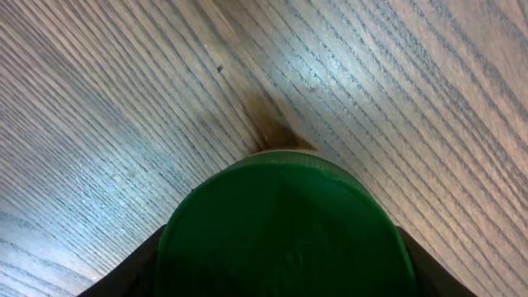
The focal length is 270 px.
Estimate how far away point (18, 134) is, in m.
0.143
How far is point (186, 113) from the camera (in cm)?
14.3
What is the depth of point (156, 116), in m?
0.143
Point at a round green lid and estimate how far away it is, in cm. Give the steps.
Position in the image: (281, 230)
Edge pixels: (168, 224), (391, 223)
Apparent size = √((391 − 168)² + (224 − 223)²) = 223 px
Physical size ≈ 5.8 cm
Depth = focal length × physical size / apparent size = 270 × 5.8 / 223 = 7.0 cm
